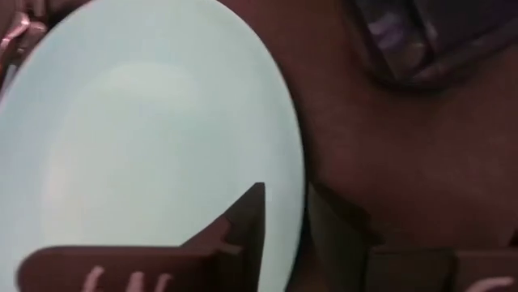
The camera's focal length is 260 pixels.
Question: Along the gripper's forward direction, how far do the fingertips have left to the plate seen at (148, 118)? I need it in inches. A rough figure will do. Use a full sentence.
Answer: Looking down the gripper's axis, the fingertips are behind the plate seen at (148, 118) by 3 in.

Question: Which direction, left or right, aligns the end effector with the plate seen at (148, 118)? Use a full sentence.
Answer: Relative to my fingers, the plate seen at (148, 118) is on my left.

